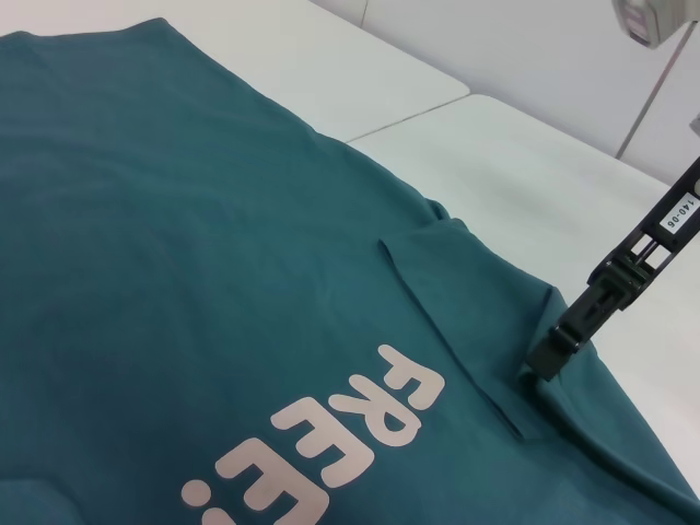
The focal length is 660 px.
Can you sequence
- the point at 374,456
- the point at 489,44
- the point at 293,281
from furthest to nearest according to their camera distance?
1. the point at 489,44
2. the point at 293,281
3. the point at 374,456

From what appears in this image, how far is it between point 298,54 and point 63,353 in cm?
53.0

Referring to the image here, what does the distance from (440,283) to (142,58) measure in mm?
379

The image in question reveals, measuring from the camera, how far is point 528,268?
53.9 centimetres

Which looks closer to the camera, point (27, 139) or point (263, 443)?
point (263, 443)

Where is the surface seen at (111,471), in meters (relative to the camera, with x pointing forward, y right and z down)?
(0.305, -0.105, 0.093)

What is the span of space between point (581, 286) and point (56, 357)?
390mm

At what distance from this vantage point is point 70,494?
29.2 centimetres

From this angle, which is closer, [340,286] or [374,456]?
[374,456]

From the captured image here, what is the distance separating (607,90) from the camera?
76.8cm

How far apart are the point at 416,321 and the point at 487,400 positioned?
71mm

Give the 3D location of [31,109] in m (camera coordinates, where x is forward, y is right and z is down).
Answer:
(0.526, -0.243, -0.123)

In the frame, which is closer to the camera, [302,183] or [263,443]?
[263,443]

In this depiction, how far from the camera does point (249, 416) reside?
34.8cm

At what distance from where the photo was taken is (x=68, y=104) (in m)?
0.55

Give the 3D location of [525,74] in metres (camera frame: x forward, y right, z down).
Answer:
(0.817, 0.222, -0.234)

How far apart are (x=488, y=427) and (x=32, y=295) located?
0.882ft

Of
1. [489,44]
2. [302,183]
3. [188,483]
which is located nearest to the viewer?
[188,483]

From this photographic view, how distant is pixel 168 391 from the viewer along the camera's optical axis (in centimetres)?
34.8

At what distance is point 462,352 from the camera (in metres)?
0.43

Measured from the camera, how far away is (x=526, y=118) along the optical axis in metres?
0.81

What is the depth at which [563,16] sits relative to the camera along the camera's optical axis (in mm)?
767

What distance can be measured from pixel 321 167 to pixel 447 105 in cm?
27.2
